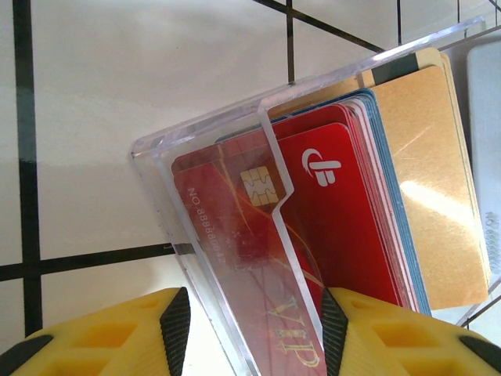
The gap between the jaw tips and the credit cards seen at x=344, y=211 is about 4.0 centimeters.
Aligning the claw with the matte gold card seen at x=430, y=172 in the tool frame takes 5.4 centimeters right and 3.5 centimeters up.
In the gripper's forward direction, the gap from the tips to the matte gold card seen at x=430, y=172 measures 1.9 centimeters.
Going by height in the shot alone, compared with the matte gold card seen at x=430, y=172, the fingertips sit lower.
